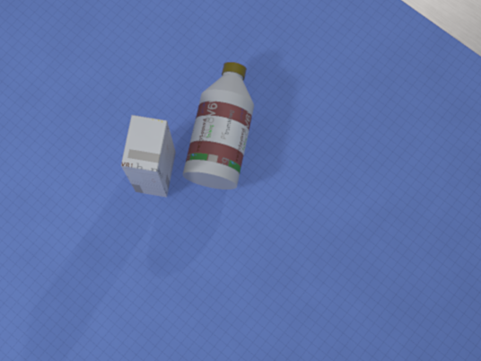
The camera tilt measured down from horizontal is 75 deg.
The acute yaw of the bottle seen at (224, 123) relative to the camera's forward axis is 10 deg.
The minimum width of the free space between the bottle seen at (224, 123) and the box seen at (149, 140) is 2 cm.
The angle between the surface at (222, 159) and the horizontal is 20 deg.
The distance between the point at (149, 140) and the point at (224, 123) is 11 cm.
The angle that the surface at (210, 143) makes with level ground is 11 deg.
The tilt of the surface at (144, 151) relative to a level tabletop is 0 deg.
